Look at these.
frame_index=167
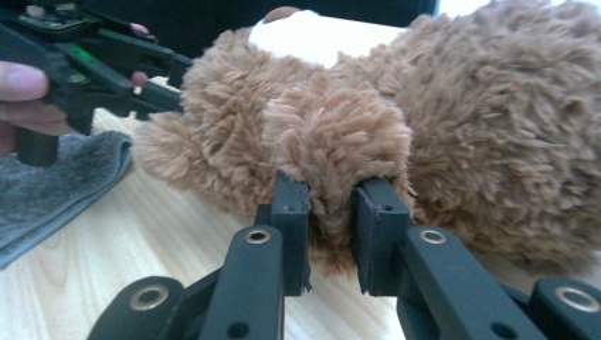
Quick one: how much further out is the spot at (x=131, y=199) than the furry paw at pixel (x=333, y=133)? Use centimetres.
15.5
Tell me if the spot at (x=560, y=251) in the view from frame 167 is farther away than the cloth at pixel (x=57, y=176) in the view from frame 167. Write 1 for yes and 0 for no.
0
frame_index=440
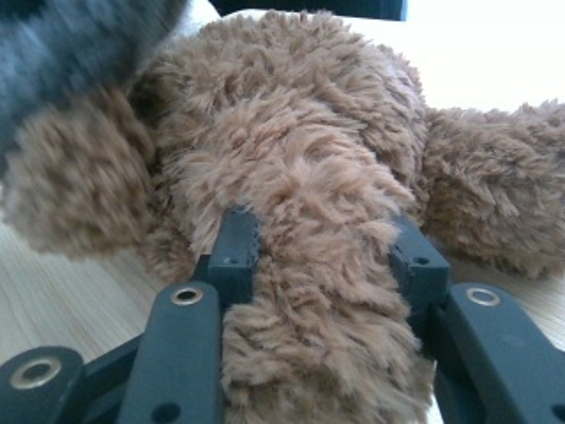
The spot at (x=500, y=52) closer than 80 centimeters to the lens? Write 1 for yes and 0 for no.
1
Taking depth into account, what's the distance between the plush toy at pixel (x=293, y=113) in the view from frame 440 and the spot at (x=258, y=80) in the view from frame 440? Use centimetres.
2.0
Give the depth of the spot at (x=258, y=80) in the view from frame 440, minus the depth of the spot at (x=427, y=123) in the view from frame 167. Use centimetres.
-2.1
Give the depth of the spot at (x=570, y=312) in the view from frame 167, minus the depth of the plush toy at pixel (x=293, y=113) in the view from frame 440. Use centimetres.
-4.4
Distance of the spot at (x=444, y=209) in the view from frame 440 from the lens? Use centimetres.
15.1
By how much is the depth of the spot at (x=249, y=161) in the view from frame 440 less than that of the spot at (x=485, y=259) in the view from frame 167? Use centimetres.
7.4
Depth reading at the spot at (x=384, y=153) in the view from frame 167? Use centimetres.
9.3
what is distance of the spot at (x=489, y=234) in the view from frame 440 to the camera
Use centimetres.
14.8
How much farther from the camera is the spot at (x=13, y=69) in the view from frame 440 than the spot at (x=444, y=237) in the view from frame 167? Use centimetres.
4.3
